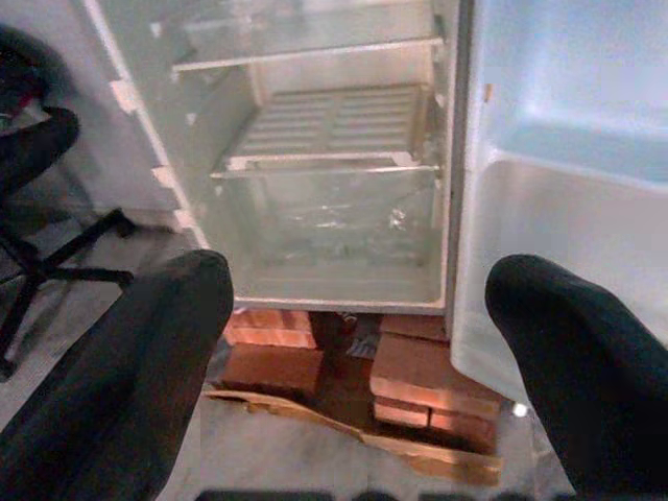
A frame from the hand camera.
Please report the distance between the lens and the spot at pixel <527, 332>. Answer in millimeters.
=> 88 mm.
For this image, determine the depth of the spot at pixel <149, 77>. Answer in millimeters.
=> 557 mm.
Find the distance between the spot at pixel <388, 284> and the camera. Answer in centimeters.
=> 77.3 cm.
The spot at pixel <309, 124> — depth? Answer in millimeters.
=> 727 mm.
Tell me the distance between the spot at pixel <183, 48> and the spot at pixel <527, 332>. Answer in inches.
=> 26.0 in.
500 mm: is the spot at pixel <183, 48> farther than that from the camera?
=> Yes.
